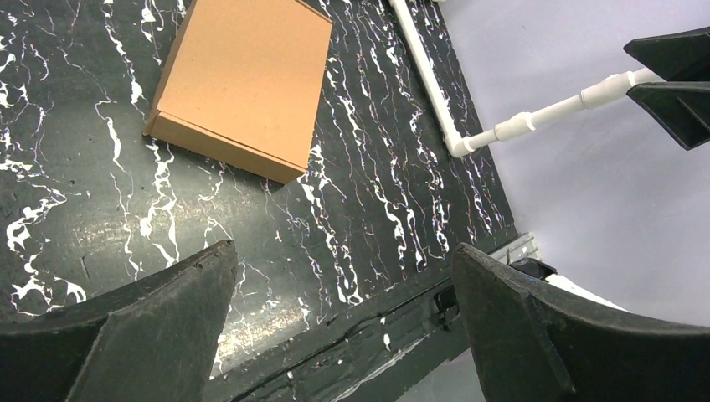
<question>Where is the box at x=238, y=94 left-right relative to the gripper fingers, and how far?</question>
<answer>left by 5 inches</answer>
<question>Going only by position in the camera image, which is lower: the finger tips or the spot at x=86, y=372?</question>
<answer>the spot at x=86, y=372</answer>
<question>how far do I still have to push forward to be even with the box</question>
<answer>12 inches</answer>
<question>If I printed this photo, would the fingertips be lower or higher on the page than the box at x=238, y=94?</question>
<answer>lower</answer>
